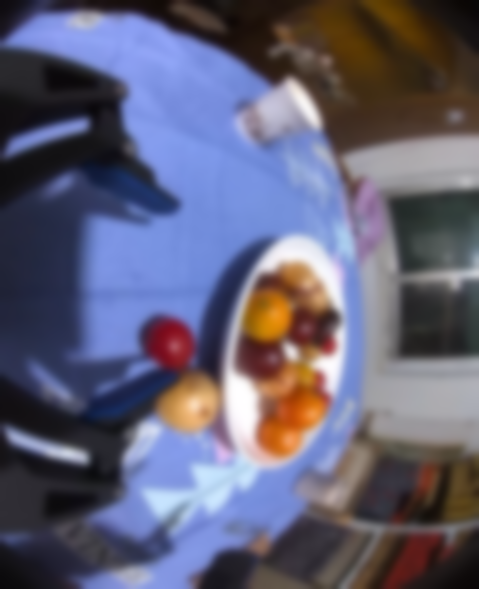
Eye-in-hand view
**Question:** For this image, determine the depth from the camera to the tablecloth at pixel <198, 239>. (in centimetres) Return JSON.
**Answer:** {"value_cm": 17}

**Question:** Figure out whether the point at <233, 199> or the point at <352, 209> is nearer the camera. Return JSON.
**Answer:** {"value": "point at <233, 199>"}

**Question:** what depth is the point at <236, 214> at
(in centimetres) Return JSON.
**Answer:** {"value_cm": 21}

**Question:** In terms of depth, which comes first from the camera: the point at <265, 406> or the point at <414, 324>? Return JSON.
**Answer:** {"value": "point at <265, 406>"}

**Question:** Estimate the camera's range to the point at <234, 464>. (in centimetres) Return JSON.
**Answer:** {"value_cm": 19}

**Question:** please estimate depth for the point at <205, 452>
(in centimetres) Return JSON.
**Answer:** {"value_cm": 16}

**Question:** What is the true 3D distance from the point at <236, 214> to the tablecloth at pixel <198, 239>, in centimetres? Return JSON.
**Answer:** {"value_cm": 5}

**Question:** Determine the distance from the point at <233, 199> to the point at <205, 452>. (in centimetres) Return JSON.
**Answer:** {"value_cm": 24}

